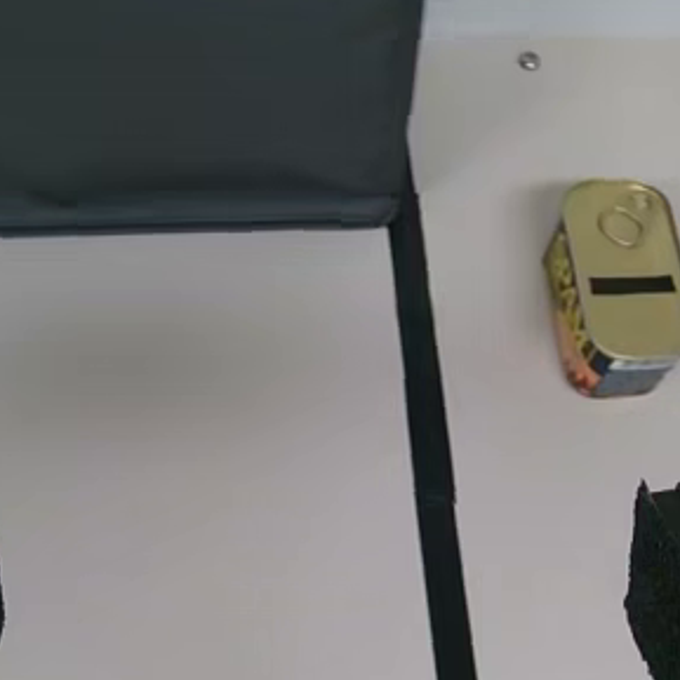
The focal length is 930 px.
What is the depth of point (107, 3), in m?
0.354
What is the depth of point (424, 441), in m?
0.448
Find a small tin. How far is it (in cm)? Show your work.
Position in the image: (622, 295)
Edge pixels: (590, 181), (644, 393)
Size in the image = √((644 - 590)² + (393 - 181)²) = 219 px
Actual size ≈ 10.8 cm
Distance = focal length · actual size / size in the image = 930 · 10.8 / 219 = 45.9 cm
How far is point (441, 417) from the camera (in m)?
0.453
